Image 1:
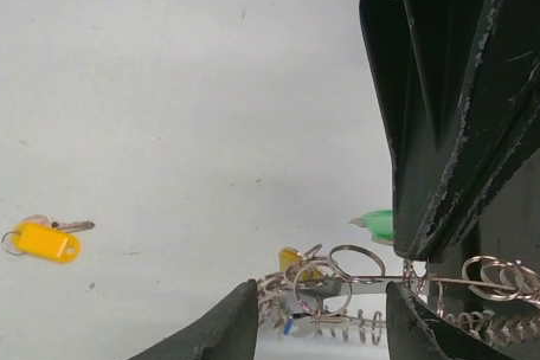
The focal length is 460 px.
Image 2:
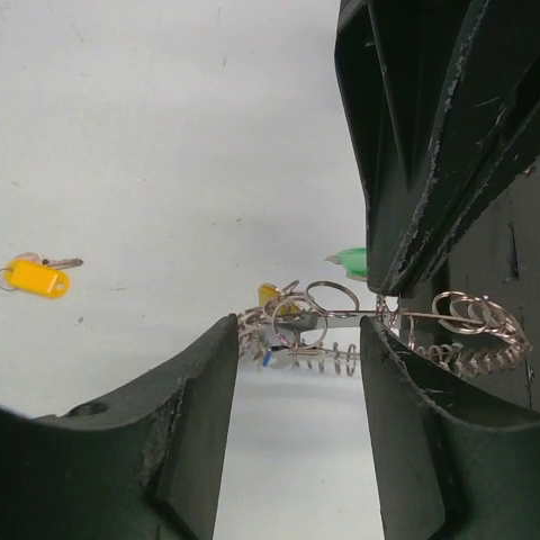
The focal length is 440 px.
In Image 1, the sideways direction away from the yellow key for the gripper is right.
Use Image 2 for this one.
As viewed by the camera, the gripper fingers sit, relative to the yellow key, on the right.
